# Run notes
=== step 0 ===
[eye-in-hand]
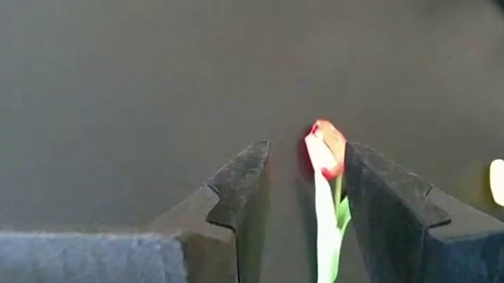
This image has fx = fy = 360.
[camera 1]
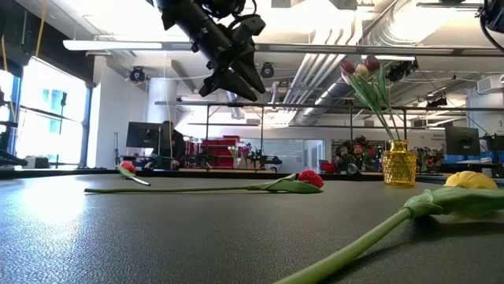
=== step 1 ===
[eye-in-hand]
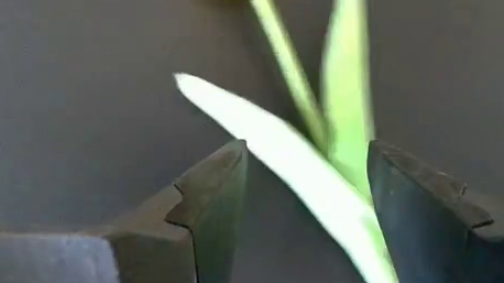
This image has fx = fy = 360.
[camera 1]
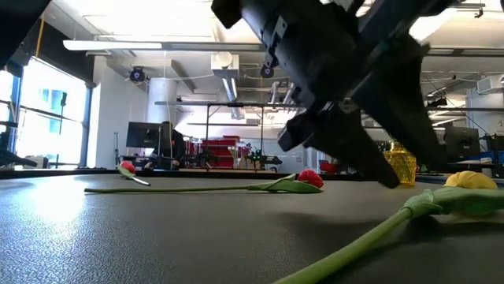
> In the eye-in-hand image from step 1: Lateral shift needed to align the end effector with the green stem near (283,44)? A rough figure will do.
left 1 cm
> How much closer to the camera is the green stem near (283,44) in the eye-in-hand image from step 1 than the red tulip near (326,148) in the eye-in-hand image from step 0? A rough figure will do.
13 cm
